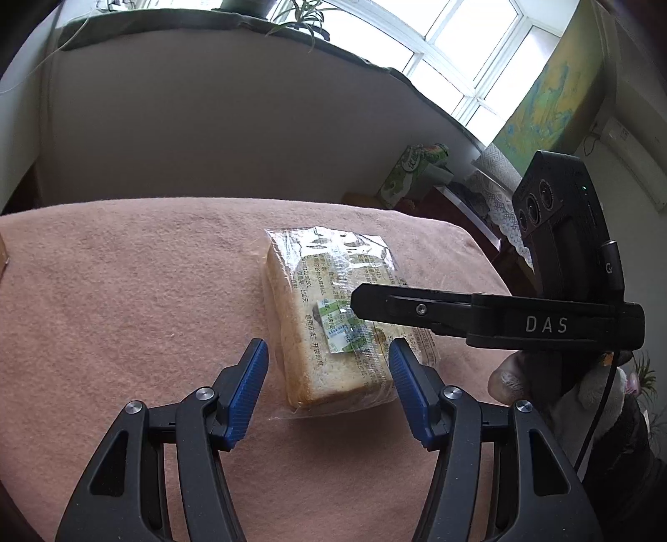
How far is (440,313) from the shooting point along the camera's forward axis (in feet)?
0.30

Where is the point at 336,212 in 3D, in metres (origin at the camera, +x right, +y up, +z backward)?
(0.008, 0.067, -0.261)

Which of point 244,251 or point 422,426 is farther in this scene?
point 244,251

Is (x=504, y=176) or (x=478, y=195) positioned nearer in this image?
(x=478, y=195)

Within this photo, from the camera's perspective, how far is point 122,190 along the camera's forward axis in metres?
0.47

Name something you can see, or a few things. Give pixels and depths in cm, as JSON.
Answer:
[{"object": "green carton", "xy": [413, 175], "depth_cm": 80.9}]

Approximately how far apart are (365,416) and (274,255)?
0.365ft

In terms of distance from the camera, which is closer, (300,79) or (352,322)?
(352,322)

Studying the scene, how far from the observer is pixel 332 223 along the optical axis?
0.24 m

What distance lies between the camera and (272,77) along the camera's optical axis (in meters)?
0.45

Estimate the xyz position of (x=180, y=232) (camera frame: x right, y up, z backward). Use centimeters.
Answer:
(-10.6, 3.2, -16.1)

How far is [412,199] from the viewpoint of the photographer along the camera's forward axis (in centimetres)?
86.2

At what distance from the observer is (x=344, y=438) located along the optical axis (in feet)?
0.40

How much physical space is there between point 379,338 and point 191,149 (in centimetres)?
61.4

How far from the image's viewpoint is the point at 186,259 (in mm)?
150

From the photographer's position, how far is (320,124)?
60.8 centimetres

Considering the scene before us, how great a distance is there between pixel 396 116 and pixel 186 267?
78.4 centimetres

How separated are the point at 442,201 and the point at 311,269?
0.76m
